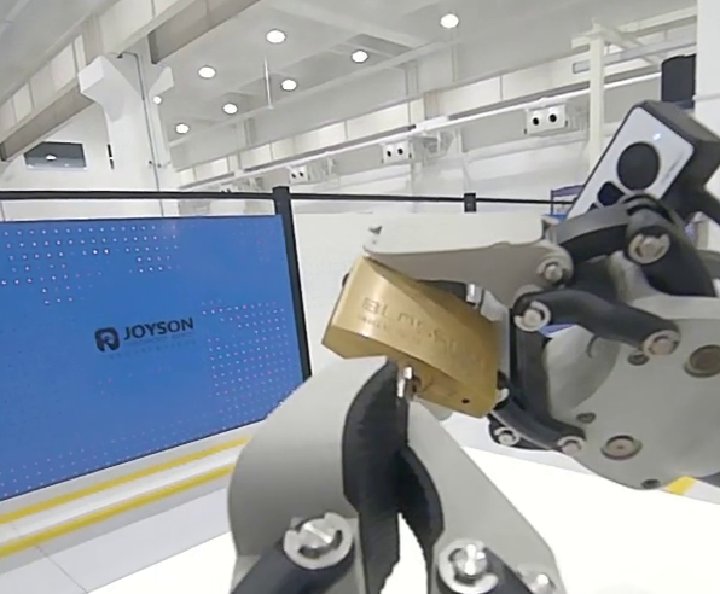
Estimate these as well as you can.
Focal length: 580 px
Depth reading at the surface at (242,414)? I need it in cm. Around 264 cm.
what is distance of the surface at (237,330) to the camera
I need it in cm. Around 263 cm.
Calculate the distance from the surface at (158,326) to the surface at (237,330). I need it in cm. Around 35 cm.
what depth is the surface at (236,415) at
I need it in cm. Around 261 cm.
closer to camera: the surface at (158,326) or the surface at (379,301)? The surface at (379,301).
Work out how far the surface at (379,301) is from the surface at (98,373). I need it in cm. Around 230 cm.
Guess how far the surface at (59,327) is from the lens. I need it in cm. Around 214 cm.
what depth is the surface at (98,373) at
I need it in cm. Around 222 cm.
